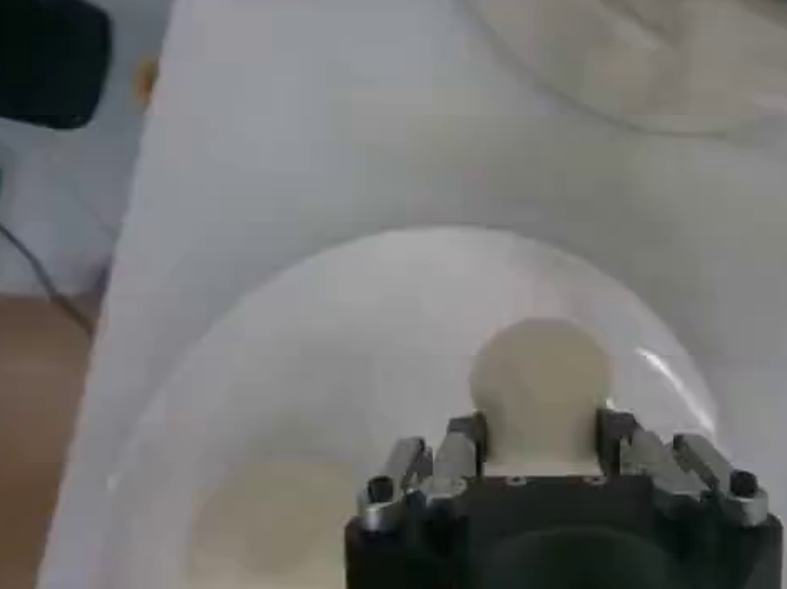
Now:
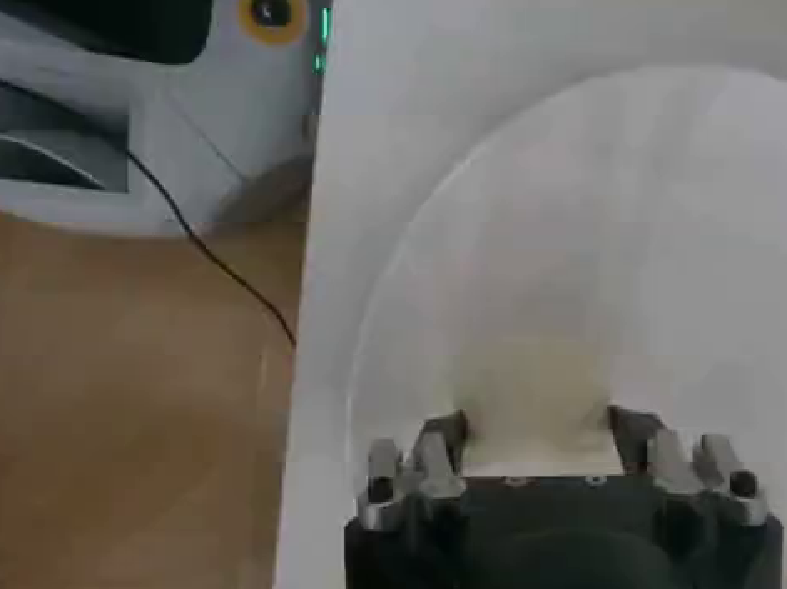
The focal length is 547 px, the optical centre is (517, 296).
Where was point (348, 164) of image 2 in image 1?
[139, 292]
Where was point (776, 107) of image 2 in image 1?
[534, 263]
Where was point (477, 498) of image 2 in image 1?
on the gripper
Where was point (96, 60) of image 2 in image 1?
out of view
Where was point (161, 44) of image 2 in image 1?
[46, 109]
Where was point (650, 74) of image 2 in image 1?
[418, 232]
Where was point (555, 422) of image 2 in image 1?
[319, 541]
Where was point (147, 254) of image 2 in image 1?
[17, 309]
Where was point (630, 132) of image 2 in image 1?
[402, 280]
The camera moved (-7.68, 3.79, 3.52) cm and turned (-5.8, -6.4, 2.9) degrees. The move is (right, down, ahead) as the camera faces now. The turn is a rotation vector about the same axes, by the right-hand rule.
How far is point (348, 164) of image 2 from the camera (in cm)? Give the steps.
In image 1: (139, 292)
Lens distortion: small
Corrected for the turn = (139, 292) rotated by (5.8, 6.4, -2.9) degrees = (221, 255)
Parallax in x = 221 - 348 = -127 px
Pixels from centre = 221 - 517 = -296 px
Depth = (focal length * move right - pixels from centre * move ahead) / parallax = (547 * (-7.68) - (-296) * 3.52) / (-127) = (-4200.96 - (-1041.92)) / (-127) = -3159.04 / (-127) = 24.9 cm
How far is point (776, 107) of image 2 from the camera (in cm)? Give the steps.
In image 1: (534, 263)
Lens distortion: small
Corrected for the turn = (534, 263) rotated by (5.8, 6.4, -2.9) degrees = (593, 204)
Parallax in x = 593 - 776 = -183 px
Pixels from centre = 593 - 517 = 76 px
Depth = (focal length * move right - pixels from centre * move ahead) / parallax = (547 * (-7.68) - 76 * 3.52) / (-183) = (-4200.96 - 267.52) / (-183) = -4468.48 / (-183) = 24.4 cm
